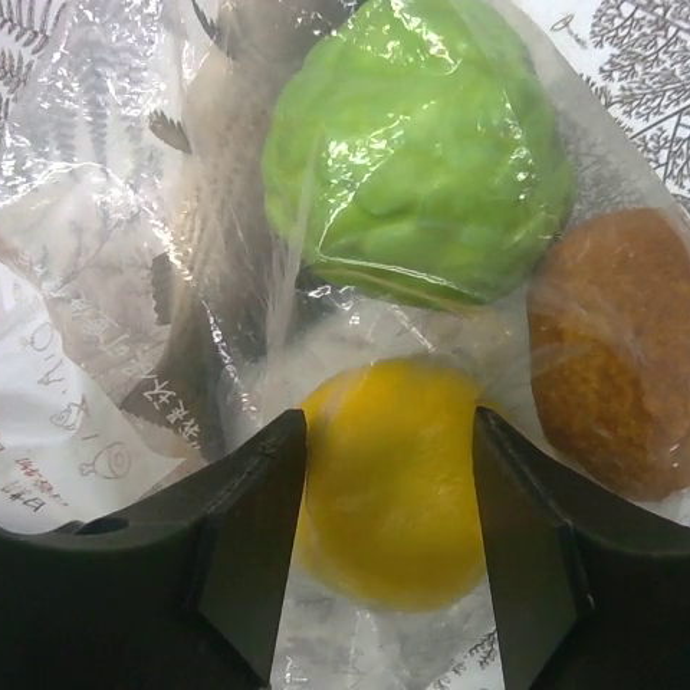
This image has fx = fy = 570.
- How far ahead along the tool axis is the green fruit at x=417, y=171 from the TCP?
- About 40 millimetres.
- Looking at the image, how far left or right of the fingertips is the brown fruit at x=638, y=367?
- Right by 59 millimetres.
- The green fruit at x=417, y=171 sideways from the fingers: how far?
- Right by 7 millimetres.
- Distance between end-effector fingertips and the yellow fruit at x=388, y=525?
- About 26 millimetres.
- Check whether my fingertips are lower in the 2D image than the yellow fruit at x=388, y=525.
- No.
